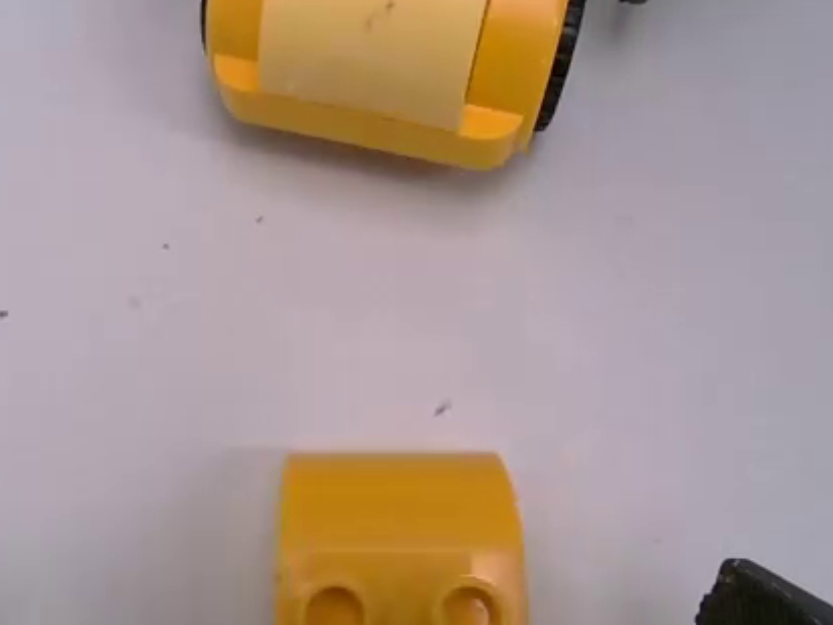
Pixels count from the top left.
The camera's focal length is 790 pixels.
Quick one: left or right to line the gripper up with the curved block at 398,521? right
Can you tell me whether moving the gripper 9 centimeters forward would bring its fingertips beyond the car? Yes
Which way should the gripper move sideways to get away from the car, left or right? left
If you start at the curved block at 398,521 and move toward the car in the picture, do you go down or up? up
